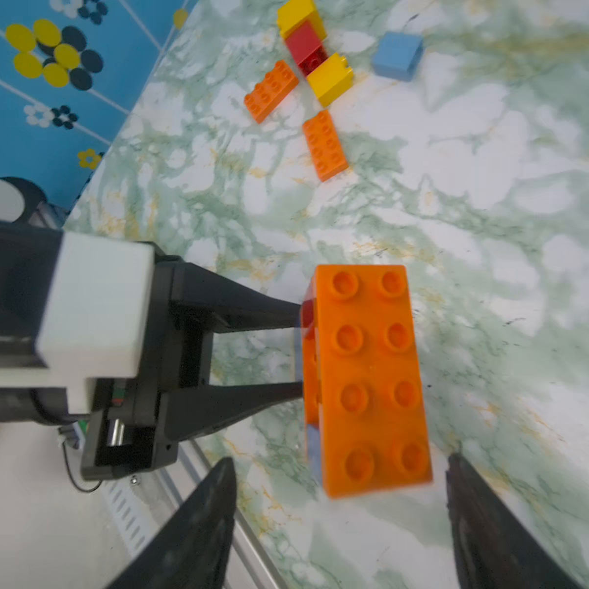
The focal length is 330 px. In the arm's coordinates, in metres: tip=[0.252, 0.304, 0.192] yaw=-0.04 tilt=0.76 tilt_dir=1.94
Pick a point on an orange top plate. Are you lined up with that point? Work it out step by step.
Orange top plate: at (370, 378)
Spot straight below the gripper: (349, 478)
Gap right in the picture ~ 0.008 m
Gap up in the picture ~ 0.026 m
Picture right, in the arm's axes = (cos(yaw), sin(yaw)) = (cos(-0.04), sin(-0.04)) = (0.999, -0.040)
Picture up, in the arm's axes = (-sin(yaw), cos(yaw)) = (0.040, 0.999)
Move = gap right * picture right + gap up * picture up = 0.008 * (0.999, -0.040) + 0.026 * (0.040, 0.999) = (0.009, 0.026) m
Goal = tip + move = (0.252, 0.304) + (0.009, 0.026) = (0.261, 0.330) m
Length of the move = sqrt(0.009**2 + 0.026**2) = 0.028 m
Lined up (within 0.02 m)? 0.028 >= 0.02, so no
